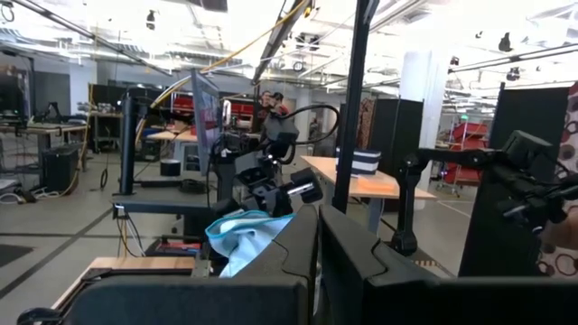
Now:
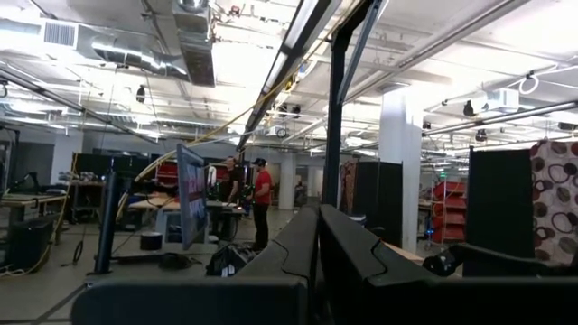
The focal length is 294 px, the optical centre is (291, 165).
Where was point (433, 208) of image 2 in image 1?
[449, 150]
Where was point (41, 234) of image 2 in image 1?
[68, 161]
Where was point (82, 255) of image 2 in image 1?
[108, 182]
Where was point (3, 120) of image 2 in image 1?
[15, 47]
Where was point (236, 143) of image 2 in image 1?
[250, 76]
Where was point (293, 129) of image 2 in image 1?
[311, 63]
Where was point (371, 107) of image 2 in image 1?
[395, 40]
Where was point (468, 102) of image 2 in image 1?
[506, 35]
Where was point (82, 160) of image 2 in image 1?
[98, 91]
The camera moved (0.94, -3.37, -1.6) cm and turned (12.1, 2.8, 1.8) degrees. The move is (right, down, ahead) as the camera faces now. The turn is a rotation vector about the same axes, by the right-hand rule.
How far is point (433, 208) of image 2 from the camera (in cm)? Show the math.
In image 1: (449, 150)
Lens distortion: small
Corrected for the turn = (449, 150) rotated by (-12.1, -2.8, -1.8) degrees = (433, 207)
Disparity in y = 207 - 208 = -1 px, too small to triangulate
Estimated depth ≈ 584.3 cm
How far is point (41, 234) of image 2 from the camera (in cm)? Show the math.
In image 1: (68, 161)
Lens distortion: small
Corrected for the turn = (68, 161) rotated by (-12.1, -2.8, -1.8) degrees = (40, 233)
Disparity in x = 40 - 41 = -1 px, too small to triangulate
Estimated depth ≈ 386.4 cm
